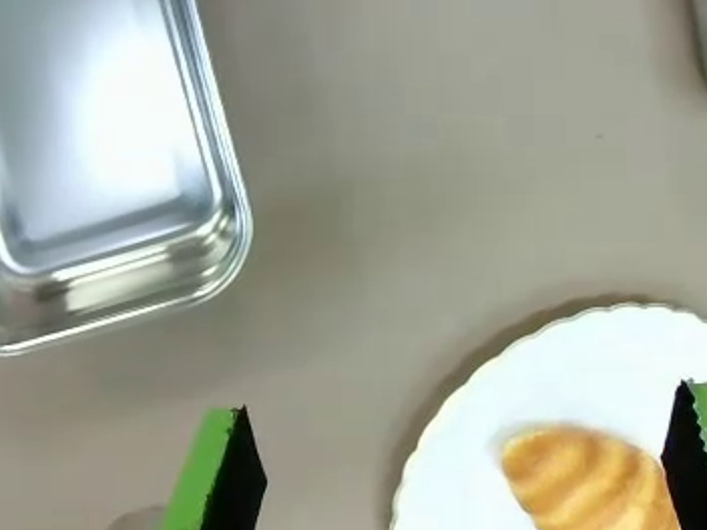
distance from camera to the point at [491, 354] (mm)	343
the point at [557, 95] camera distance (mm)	313
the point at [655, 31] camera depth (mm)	311
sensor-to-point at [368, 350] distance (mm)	332
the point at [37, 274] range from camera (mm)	290
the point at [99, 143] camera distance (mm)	286
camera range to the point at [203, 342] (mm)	319
